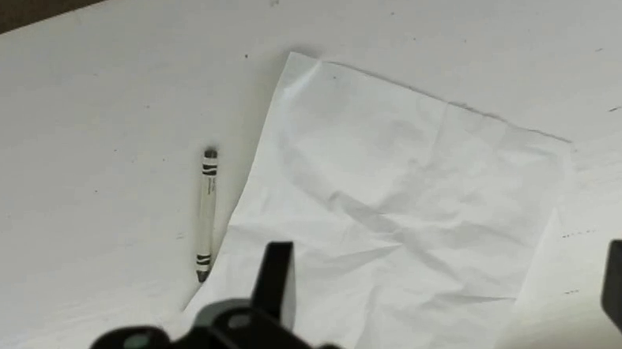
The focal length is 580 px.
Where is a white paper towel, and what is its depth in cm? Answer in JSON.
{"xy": [405, 185], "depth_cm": 37.2}
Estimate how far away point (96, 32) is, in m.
0.36
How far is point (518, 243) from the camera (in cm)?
37.8
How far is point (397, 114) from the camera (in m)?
0.37
